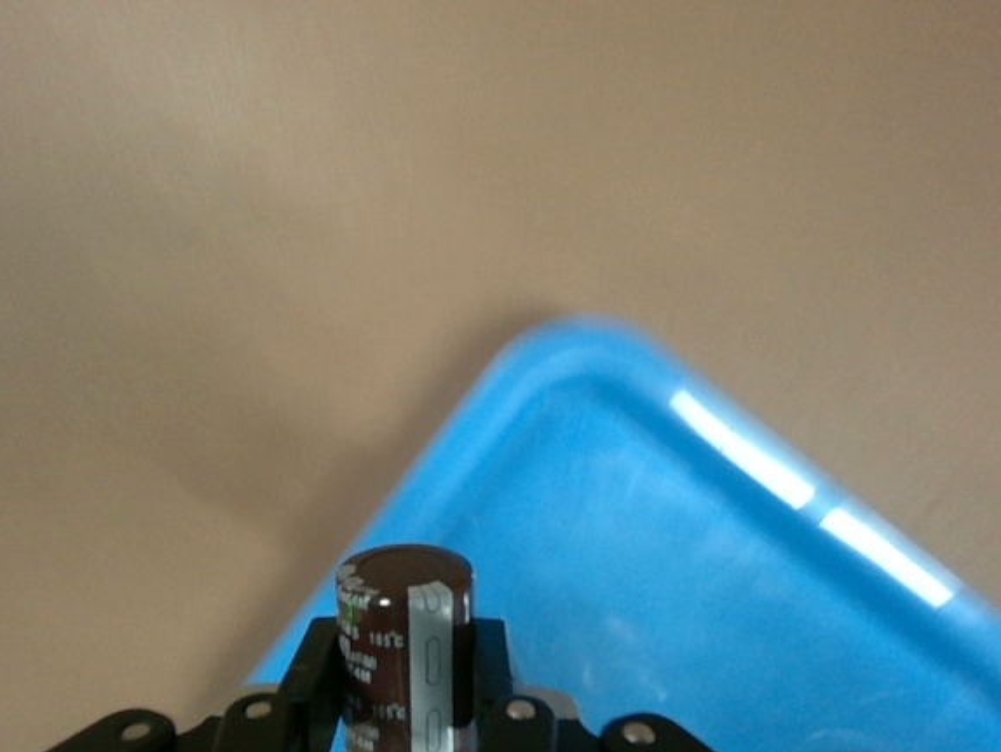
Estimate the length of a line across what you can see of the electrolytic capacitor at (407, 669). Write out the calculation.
Actual span ≈ 2.6 cm
Endpoints: (345, 670), (471, 669)
Apparent span = √((471 − 345)² + (670 − 669)²) = 126 px
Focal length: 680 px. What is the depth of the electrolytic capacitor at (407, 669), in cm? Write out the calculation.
Distance = focal length × actual span / apparent span = 680 × 2.6 / 126 = 14.0 cm
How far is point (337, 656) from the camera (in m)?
0.148
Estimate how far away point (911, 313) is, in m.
0.237
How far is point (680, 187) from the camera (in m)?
0.235
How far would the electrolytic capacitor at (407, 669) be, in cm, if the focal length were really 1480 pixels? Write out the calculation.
Distance = focal length × actual span / apparent span = 1480 × 2.6 / 126 = 30.5 cm
